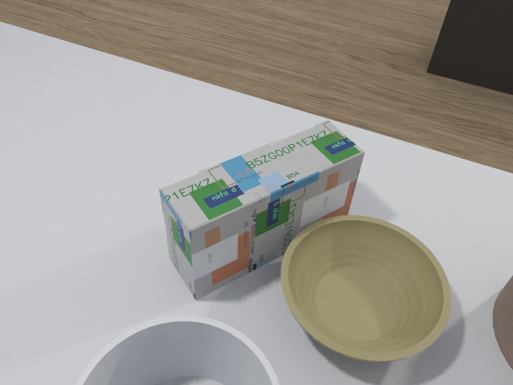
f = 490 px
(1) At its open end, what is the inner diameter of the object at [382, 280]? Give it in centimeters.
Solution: 8.5 centimeters
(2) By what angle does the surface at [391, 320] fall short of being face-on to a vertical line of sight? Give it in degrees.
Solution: 1 degree
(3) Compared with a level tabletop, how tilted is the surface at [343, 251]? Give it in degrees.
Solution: 46 degrees
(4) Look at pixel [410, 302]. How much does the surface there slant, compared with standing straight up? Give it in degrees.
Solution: 46 degrees
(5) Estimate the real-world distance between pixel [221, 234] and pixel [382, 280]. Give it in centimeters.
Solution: 10.8 centimeters
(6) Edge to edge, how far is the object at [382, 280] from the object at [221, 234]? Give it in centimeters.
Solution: 0.4 centimeters
